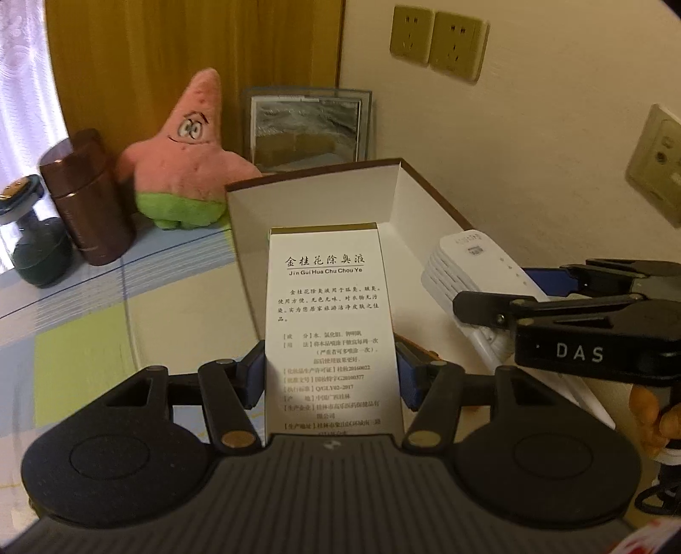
[request] Find the depth of the pink star plush toy @ (187, 154). (Unit: cm) Roughly is fine. Don't use digits.
[reply] Thirty-nine centimetres.
[request] Which of the repeater @ (473, 273) and the brown cylinder tin @ (85, 196) is the camera farther from?
[reply] The brown cylinder tin.
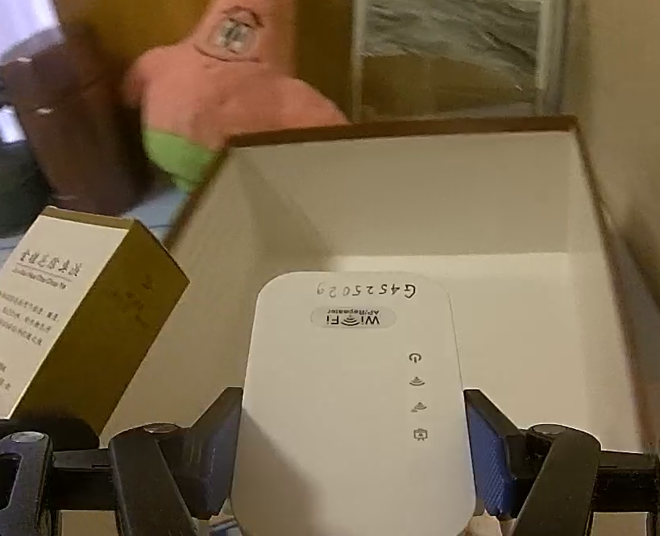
[request] Find the depth of pixel (397, 489). (Unit: cm) Roughly is fine. Don't use digits.
[reply] Twelve centimetres.
[request] Which of the white WiFi repeater @ (355, 410) and the carton @ (57, 321) is the camera farther from?
[reply] The carton.
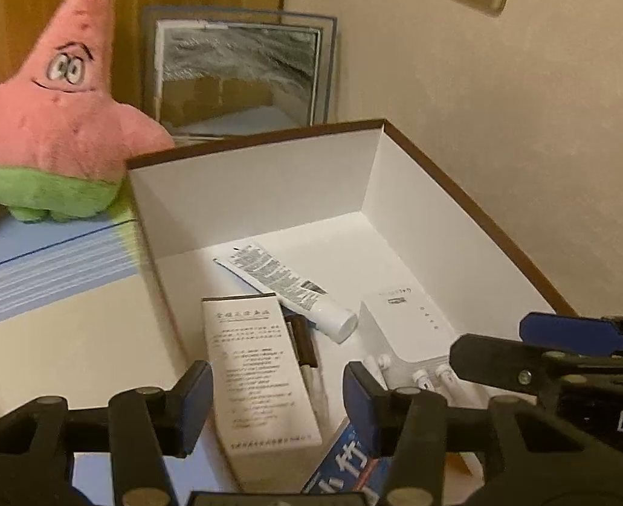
[request] Find the depth of the white squeeze tube @ (285, 291). (Unit: cm) Roughly is fine. Don't use digits.
[reply] Thirty-eight centimetres.
[request] Which of the tall white carton @ (258, 379) and the pink plush star @ (61, 119) is the camera farther from?
[reply] The pink plush star.
